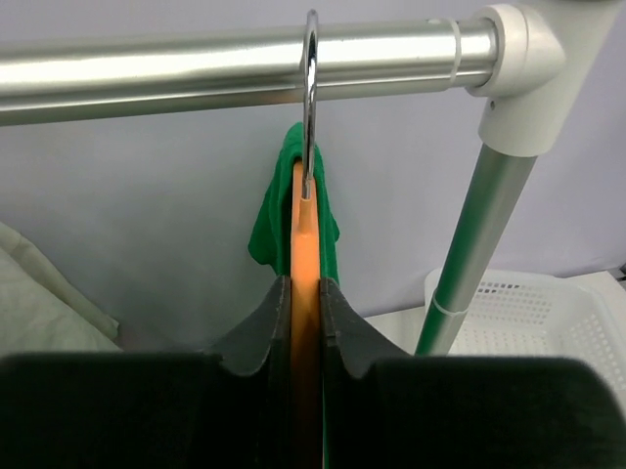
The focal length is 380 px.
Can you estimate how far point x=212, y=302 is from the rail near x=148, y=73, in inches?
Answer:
18.7
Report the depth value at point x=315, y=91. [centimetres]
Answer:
10.0
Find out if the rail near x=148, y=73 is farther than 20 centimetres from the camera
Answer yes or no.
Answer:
no
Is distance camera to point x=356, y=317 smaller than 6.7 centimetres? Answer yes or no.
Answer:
no
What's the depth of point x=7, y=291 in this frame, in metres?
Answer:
0.301
